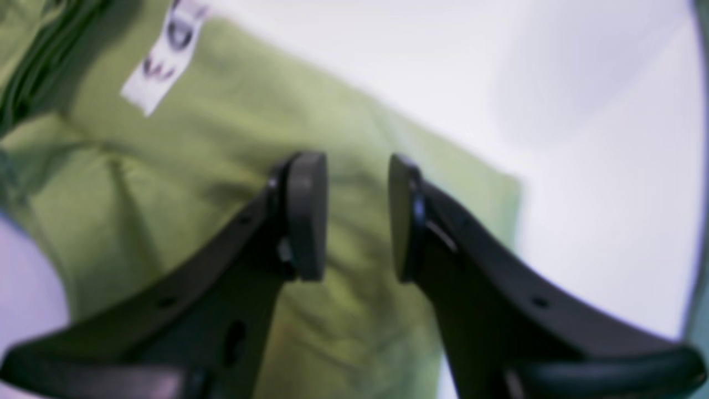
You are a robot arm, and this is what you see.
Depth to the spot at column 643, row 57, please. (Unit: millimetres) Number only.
199
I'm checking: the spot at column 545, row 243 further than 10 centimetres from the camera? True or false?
true
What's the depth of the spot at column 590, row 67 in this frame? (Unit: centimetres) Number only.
19.3
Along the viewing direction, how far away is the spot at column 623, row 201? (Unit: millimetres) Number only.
180
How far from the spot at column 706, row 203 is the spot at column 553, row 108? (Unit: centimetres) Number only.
11.6
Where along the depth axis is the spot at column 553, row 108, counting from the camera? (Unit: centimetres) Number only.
18.4
